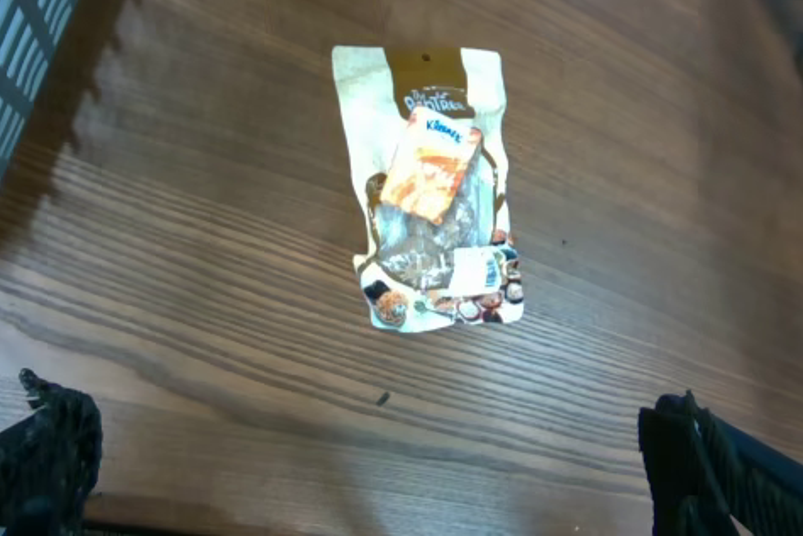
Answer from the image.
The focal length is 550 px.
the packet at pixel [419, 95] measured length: 22.0 cm
